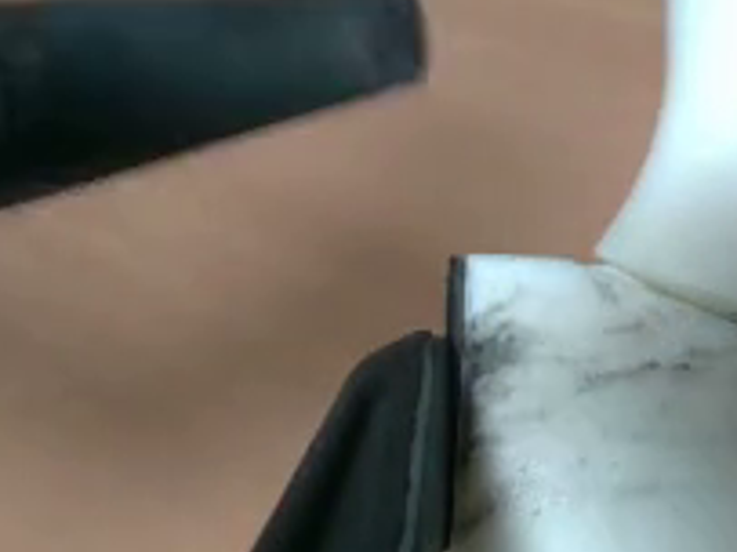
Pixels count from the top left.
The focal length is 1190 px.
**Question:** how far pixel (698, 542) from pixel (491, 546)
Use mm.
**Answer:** Approx. 21mm.

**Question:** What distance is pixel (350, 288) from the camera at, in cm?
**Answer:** Approx. 65.8cm.

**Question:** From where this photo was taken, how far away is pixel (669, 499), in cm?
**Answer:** Approx. 11.5cm.

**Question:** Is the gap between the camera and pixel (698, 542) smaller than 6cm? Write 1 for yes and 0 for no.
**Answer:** 0

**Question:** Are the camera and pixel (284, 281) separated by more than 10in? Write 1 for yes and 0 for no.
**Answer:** 1

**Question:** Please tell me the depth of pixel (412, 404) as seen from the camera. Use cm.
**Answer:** Approx. 11.6cm.

